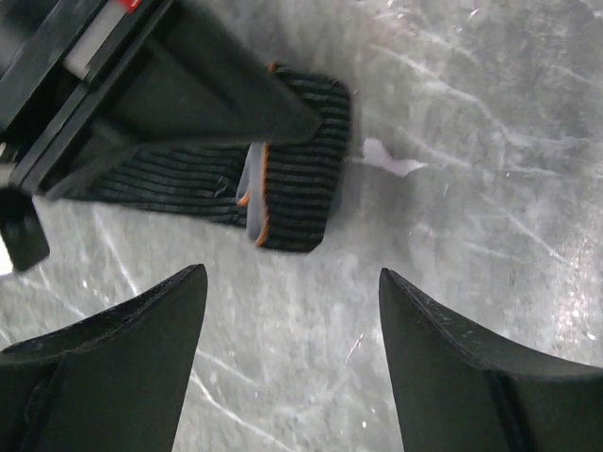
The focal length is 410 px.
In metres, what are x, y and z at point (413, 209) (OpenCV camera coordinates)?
(0.057, -0.008, 0.206)

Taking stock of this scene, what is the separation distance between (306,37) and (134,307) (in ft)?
0.547

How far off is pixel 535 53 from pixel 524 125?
1.24 inches

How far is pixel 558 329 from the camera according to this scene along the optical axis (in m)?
0.191

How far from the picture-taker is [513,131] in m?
0.185

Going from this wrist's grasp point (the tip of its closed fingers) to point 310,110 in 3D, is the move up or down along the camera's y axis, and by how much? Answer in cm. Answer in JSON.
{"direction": "up", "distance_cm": 7.2}

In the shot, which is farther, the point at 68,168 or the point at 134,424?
the point at 68,168

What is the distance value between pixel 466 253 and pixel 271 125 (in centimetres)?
11.4

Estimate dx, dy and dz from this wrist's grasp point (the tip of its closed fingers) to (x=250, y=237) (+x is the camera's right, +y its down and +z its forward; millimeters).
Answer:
(-19, -13, 31)

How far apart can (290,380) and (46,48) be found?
0.203 meters

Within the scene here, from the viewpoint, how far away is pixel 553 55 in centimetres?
17.6

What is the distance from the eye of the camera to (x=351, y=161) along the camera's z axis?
8.36 inches

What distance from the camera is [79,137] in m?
0.161

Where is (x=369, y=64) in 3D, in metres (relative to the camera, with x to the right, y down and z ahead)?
(0.034, -0.081, 0.202)

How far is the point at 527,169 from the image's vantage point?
0.186 meters

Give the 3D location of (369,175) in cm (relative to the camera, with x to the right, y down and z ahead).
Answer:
(3.6, -2.6, 21.1)

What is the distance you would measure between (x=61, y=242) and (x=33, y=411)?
0.875 feet

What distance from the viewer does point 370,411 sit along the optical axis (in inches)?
9.06

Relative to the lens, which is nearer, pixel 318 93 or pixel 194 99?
pixel 194 99

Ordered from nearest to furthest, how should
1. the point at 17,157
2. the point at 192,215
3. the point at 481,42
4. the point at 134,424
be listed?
the point at 134,424 < the point at 17,157 < the point at 481,42 < the point at 192,215

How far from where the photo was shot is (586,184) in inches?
7.04

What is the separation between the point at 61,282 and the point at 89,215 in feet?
0.196

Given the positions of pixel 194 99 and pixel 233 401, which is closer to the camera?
pixel 194 99

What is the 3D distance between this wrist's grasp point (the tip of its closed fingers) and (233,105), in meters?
0.080

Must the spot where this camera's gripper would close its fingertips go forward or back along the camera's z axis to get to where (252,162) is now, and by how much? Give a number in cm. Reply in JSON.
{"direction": "forward", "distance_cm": 4.3}

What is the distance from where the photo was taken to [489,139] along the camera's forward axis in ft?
0.621

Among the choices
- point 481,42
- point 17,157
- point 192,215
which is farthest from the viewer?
point 192,215
